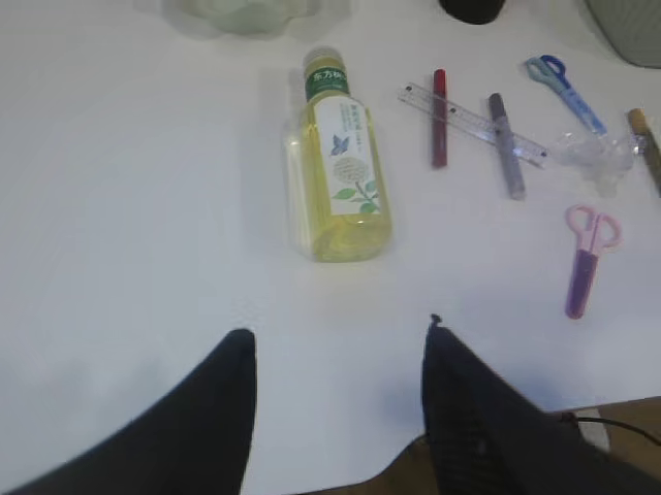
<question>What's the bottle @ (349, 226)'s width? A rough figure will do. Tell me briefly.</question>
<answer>Looks like 0.06 meters.</answer>
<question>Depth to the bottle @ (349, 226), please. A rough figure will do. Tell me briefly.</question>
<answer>Roughly 0.37 meters from the viewpoint.</answer>
